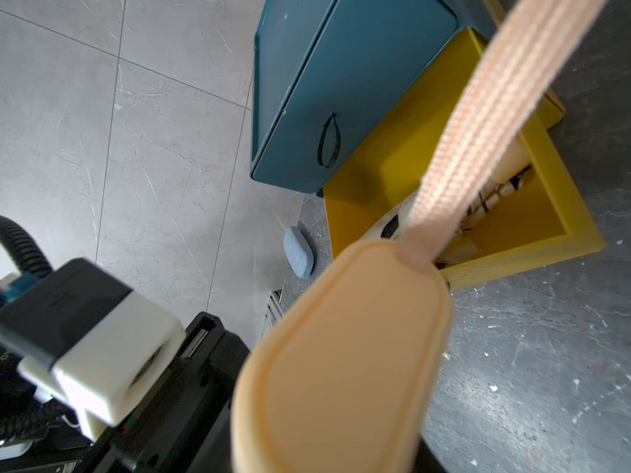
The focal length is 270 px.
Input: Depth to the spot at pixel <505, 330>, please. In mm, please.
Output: ~246 millimetres.
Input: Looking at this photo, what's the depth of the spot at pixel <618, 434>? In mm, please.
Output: ~178 millimetres.
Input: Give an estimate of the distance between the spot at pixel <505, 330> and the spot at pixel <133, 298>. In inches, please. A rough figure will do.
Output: ~12 inches.
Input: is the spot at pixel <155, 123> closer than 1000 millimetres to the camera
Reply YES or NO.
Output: YES.
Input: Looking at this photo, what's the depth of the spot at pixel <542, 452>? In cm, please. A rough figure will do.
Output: ~21 centimetres.
